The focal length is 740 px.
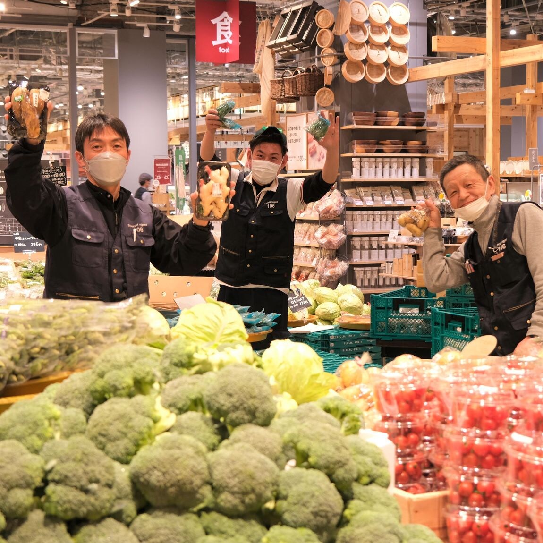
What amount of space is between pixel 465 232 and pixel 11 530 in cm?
574

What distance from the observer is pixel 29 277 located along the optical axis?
5703mm

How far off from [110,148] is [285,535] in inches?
82.5

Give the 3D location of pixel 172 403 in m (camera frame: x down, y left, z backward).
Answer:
(0.26, 0.19, -1.43)

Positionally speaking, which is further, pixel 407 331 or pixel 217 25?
pixel 217 25

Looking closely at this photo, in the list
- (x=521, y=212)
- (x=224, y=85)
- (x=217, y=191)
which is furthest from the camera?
(x=224, y=85)

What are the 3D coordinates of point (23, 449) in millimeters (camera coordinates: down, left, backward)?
(294, 410, -1221)

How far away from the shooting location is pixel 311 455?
133 cm

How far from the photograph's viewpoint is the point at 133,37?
15.5m

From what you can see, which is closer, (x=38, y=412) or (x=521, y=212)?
(x=38, y=412)

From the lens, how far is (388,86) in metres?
9.59

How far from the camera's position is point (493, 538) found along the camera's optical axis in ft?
5.47

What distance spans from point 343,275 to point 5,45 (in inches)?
407

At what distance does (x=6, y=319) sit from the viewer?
1759mm

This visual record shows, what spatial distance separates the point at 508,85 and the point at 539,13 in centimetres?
230

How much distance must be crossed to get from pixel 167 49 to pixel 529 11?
27.9 ft

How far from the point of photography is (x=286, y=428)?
1404 mm

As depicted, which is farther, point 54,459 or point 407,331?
point 407,331

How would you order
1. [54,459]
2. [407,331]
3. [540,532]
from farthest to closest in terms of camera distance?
[407,331]
[540,532]
[54,459]

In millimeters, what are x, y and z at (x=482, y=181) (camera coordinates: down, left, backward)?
(-434, -1017, -3562)

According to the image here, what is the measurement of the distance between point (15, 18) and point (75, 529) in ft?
52.4

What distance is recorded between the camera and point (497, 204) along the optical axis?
356 centimetres

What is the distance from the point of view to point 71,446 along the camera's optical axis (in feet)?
4.02
